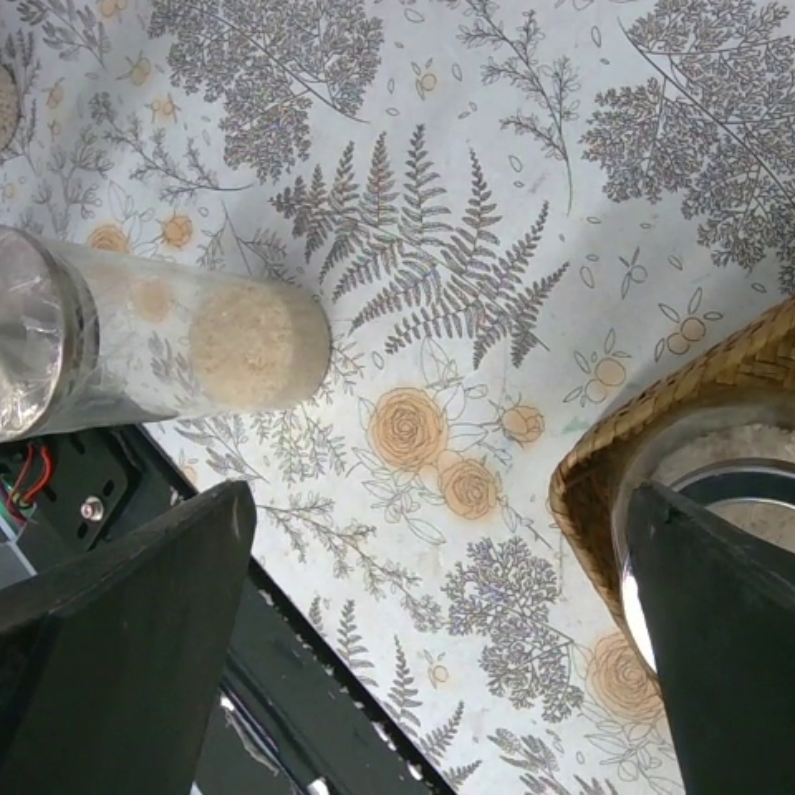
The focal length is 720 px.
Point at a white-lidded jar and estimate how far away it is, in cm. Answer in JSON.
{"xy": [80, 338], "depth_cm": 22.1}
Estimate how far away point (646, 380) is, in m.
0.29
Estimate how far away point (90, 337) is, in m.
0.22
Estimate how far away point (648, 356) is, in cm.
29.1
